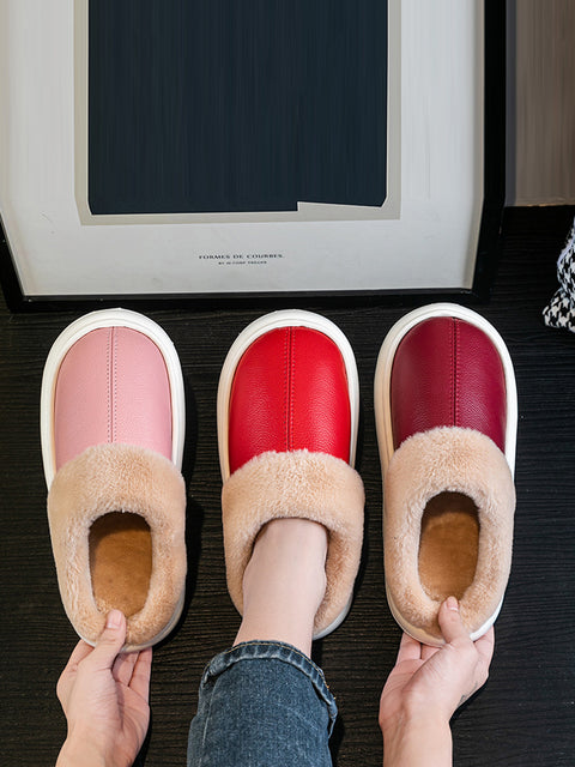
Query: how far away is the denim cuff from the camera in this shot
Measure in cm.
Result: Maybe 77.2 cm.
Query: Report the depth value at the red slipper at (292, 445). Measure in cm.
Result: 86.8 cm from the camera.
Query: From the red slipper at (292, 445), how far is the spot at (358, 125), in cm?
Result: Estimated: 25.1 cm.
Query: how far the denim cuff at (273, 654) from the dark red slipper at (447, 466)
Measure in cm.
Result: That's roughly 19.5 cm.
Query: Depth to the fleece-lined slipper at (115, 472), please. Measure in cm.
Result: Around 84.5 cm.
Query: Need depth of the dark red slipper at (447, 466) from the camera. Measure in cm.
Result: Close to 83.8 cm.
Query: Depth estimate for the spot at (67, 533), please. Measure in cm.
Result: Roughly 83.4 cm from the viewpoint.
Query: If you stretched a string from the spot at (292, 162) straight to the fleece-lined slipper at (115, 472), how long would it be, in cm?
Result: It comes to 27.1 cm.
